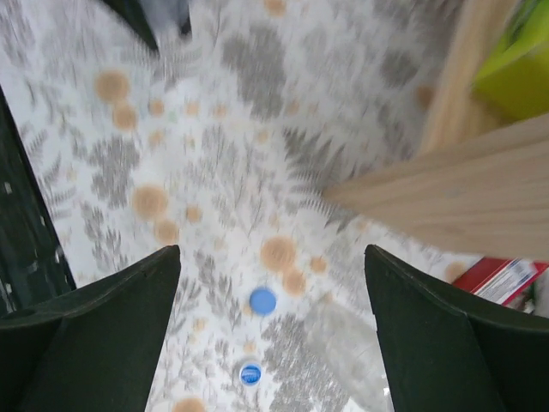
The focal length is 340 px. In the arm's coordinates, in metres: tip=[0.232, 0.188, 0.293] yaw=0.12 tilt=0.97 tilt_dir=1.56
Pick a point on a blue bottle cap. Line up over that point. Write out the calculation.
Blue bottle cap: pixel (250, 372)
Going straight down, the gripper lands at: (230, 244)
Error right in the image: about 0.027 m
Error up in the image: about -0.157 m
Image right, in the arm's axes = (cos(yaw), sin(yaw)) = (cos(0.12), sin(0.12)) = (0.993, 0.120)
Image up, in the arm's axes = (-sin(yaw), cos(yaw)) = (-0.120, 0.993)
Move = error right * image right + error up * image up = 0.027 * (0.993, 0.120) + (-0.157) * (-0.120, 0.993) = (0.046, -0.153) m
New position = tip + move = (0.232, 0.188) + (0.046, -0.153) = (0.278, 0.035) m
Length of the move = sqrt(0.046^2 + (-0.153)^2) = 0.160 m
Lined up already (within 0.02 m)? 0.160 >= 0.02, so no
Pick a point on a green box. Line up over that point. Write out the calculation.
Green box: pixel (511, 79)
Going straight down, the gripper lands at: (230, 244)
Error right in the image: about 0.169 m
Error up in the image: about 0.114 m
Image right, in the arm's axes = (cos(yaw), sin(yaw)) = (cos(0.12), sin(0.12)) = (0.993, 0.120)
Image up, in the arm's axes = (-sin(yaw), cos(yaw)) = (-0.120, 0.993)
Move = error right * image right + error up * image up = 0.169 * (0.993, 0.120) + 0.114 * (-0.120, 0.993) = (0.154, 0.133) m
New position = tip + move = (0.232, 0.188) + (0.154, 0.133) = (0.386, 0.321) m
Length of the move = sqrt(0.154^2 + 0.133^2) = 0.203 m
Lined up already (within 0.02 m)? 0.203 >= 0.02, so no
